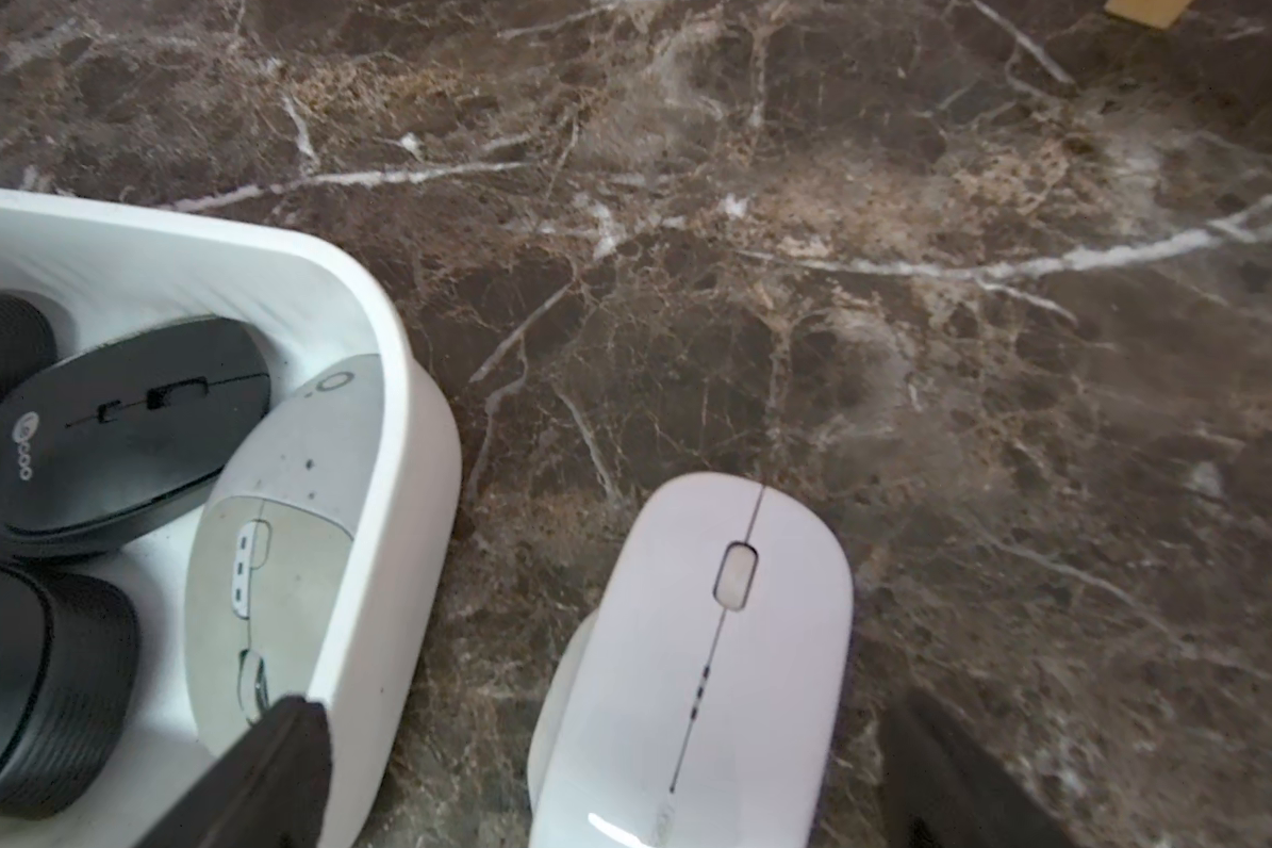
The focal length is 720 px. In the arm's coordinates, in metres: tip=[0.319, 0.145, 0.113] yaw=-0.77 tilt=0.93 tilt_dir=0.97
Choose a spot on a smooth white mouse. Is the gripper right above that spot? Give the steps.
Smooth white mouse: pixel (695, 688)
Where the gripper would land: (664, 722)
Gap right in the picture ≈ 0.008 m
Gap up in the picture ≈ 0.006 m
Picture right, in the arm's axes = (cos(yaw), sin(yaw)) = (cos(-0.77), sin(-0.77)) = (0.718, -0.696)
Picture up, in the arm's axes = (-sin(yaw), cos(yaw)) = (0.696, 0.718)
Move = gap right · picture right + gap up · picture up = 0.008 · (0.718, -0.696) + 0.006 · (0.696, 0.718) = (0.010, -0.001) m
New position = tip + move = (0.319, 0.145) + (0.010, -0.001) = (0.329, 0.144) m
Length of the move = √(0.010² + (-0.001)²) = 0.010 m
Lined up (within 0.02 m)? 0.010 < 0.02, so yes
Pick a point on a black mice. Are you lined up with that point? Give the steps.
Black mice: pixel (113, 436)
Where the gripper would land: (664, 722)
Gap right in the picture ≈ -0.164 m
Gap up in the picture ≈ 0.069 m
Picture right, in the arm's axes = (cos(yaw), sin(yaw)) = (cos(-0.77), sin(-0.77)) = (0.718, -0.696)
Picture up, in the arm's axes = (-sin(yaw), cos(yaw)) = (0.696, 0.718)
Move = gap right · picture right + gap up · picture up = -0.164 · (0.718, -0.696) + 0.069 · (0.696, 0.718) = (-0.070, 0.164) m
New position = tip + move = (0.319, 0.145) + (-0.070, 0.164) = (0.249, 0.309) m
Length of the move = √((-0.070)² + 0.164²) = 0.178 m
Lined up (within 0.02 m)? 0.178 ≥ 0.02, so no
